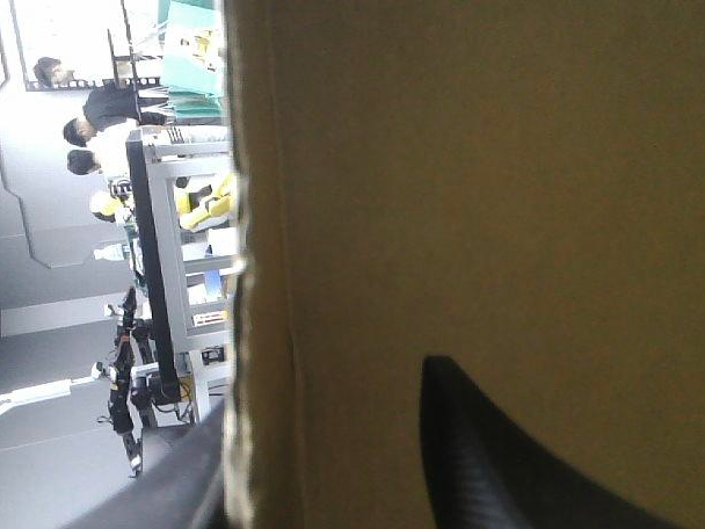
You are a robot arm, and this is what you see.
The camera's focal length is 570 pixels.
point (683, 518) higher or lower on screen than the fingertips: Lower.
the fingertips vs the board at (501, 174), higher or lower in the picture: Lower.
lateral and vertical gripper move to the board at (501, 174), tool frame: 4 centimetres to the right, 4 centimetres up.
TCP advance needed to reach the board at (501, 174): 5 centimetres.
